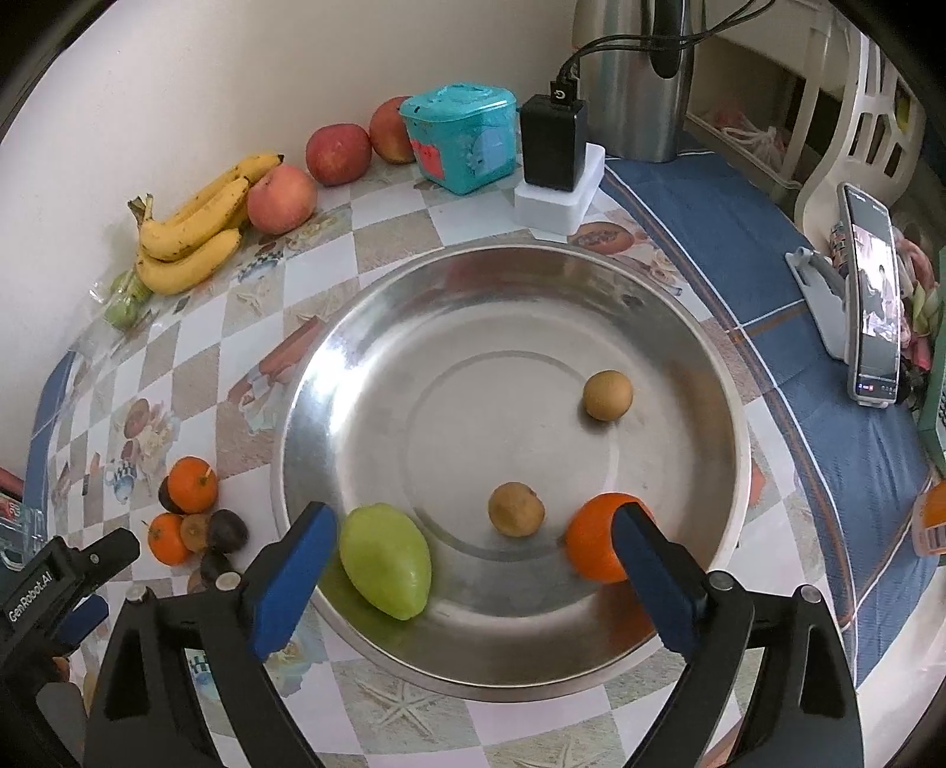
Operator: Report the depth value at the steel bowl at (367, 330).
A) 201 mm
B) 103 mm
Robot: A
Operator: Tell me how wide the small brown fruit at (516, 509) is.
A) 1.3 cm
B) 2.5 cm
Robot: B
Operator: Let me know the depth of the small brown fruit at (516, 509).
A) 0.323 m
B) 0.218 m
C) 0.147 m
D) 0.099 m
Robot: C
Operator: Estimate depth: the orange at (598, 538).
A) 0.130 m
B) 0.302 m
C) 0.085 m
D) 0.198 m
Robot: A
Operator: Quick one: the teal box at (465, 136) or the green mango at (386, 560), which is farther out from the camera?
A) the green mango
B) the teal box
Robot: B
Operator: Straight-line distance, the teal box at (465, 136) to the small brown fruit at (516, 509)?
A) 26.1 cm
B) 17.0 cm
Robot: A
